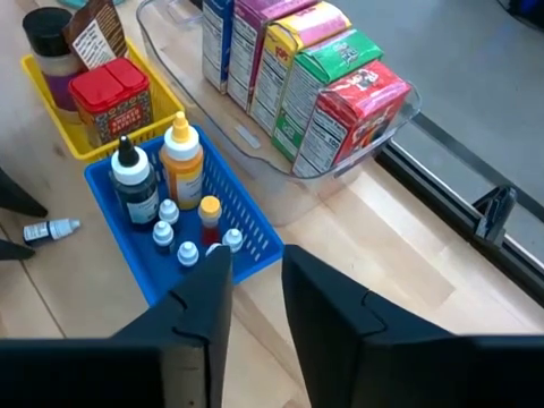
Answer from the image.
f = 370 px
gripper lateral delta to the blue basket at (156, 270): Left 7.7 centimetres
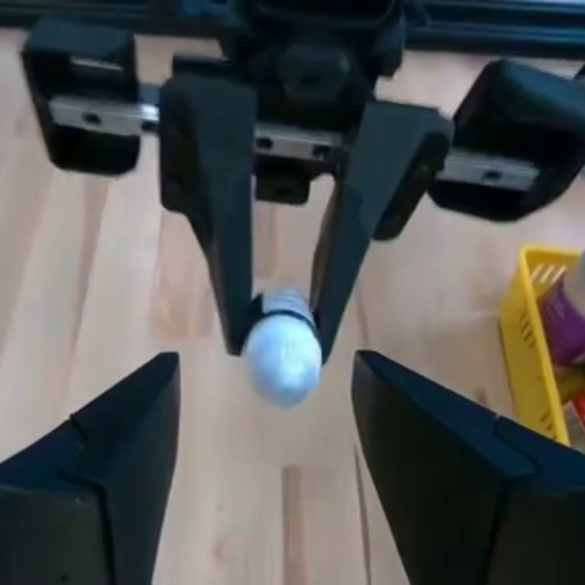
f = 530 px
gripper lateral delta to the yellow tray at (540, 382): Right 16.0 centimetres
